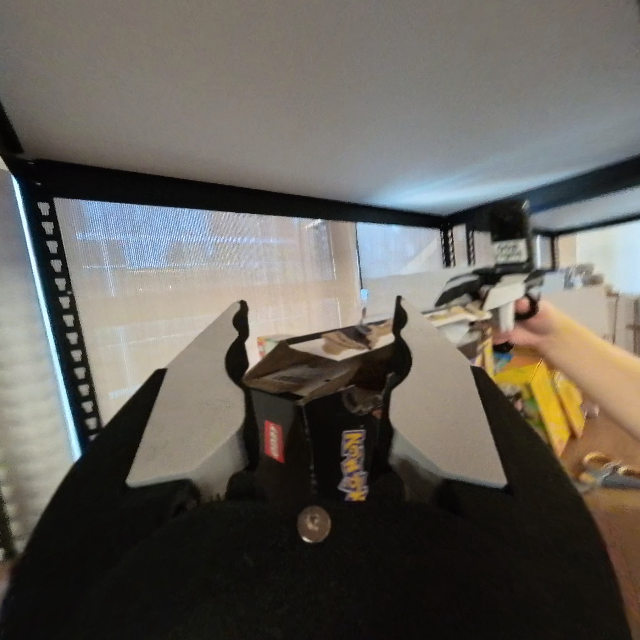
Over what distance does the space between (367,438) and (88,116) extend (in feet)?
1.663

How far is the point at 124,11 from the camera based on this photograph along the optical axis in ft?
0.826

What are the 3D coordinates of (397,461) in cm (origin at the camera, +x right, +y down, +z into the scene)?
(2.0, 3.5, 7.0)

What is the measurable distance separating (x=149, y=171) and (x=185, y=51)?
300 millimetres

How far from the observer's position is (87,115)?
0.373m

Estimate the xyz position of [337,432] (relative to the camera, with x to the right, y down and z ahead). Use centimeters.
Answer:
(1.0, 6.4, 16.0)

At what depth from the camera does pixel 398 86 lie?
0.369 m

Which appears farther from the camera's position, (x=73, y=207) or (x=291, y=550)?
(x=73, y=207)

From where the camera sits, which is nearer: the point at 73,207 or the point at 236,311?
the point at 236,311

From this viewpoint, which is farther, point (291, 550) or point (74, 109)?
point (74, 109)

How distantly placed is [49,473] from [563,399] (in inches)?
34.83

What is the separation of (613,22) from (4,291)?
2.798ft

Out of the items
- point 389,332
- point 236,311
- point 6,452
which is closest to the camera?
point 236,311

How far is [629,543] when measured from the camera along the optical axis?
33.1 cm

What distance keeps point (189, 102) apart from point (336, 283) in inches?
22.19

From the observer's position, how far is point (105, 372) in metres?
0.514

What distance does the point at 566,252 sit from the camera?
2078 millimetres

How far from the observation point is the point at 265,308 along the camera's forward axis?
71.3 cm

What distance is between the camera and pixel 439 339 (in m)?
0.102

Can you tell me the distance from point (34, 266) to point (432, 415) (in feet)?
2.012

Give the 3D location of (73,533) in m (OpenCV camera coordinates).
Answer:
(-0.045, 0.040, 0.052)

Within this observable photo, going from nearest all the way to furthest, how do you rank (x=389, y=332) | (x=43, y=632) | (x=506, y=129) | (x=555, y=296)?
(x=43, y=632) → (x=389, y=332) → (x=506, y=129) → (x=555, y=296)

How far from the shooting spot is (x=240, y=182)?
62.0 cm
